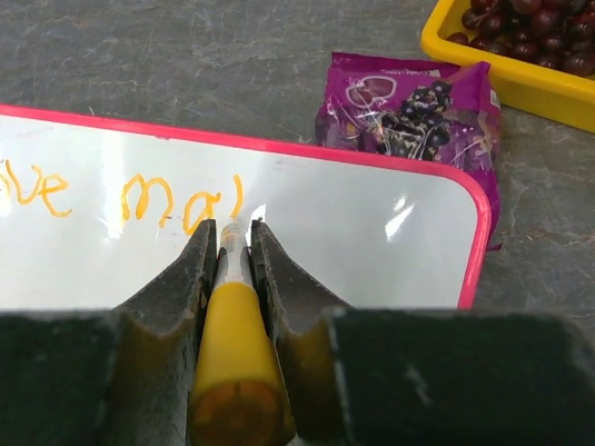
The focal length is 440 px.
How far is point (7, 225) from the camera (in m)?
0.25
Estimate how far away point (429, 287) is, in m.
0.20
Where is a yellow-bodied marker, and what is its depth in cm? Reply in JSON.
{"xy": [238, 407], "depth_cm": 6.4}
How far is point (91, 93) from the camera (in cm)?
49.3
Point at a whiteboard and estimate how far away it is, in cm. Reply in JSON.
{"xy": [6, 207], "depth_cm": 24.4}
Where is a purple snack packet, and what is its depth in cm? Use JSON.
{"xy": [412, 109], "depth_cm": 32.2}
